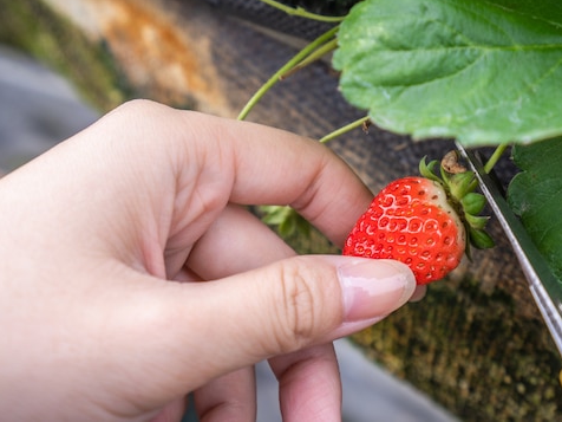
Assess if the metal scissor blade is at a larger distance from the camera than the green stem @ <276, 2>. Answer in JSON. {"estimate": false}
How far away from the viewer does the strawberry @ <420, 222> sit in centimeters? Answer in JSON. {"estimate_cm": 31.2}
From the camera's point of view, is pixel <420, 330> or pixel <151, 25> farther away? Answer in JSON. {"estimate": "pixel <151, 25>"}
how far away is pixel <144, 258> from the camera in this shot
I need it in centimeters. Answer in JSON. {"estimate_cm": 31.9}
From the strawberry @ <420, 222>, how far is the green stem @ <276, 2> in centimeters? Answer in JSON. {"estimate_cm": 10.5}
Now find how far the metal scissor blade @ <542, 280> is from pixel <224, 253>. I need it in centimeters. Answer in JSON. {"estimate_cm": 10.9}
